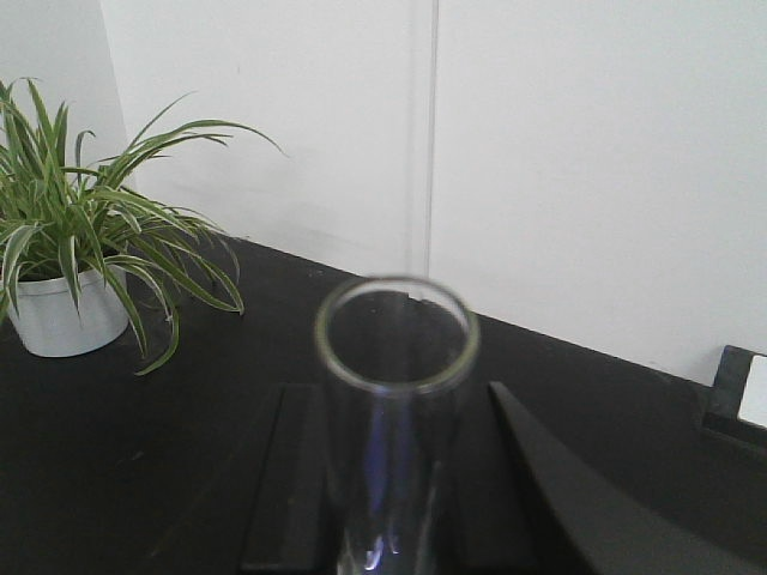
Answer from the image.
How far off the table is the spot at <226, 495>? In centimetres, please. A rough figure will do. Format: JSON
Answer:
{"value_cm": 42}
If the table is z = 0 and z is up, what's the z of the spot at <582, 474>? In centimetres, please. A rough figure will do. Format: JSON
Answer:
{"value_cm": 42}
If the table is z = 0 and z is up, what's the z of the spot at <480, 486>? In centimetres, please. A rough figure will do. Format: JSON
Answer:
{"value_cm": 42}
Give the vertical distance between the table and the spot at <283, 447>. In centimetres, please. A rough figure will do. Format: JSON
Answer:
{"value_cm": 42}
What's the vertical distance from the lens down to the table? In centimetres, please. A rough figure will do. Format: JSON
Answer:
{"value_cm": 49}
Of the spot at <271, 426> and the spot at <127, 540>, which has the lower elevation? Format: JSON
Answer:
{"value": "spot at <127, 540>"}
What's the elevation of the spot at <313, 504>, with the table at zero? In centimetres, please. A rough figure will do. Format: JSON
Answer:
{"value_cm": 42}
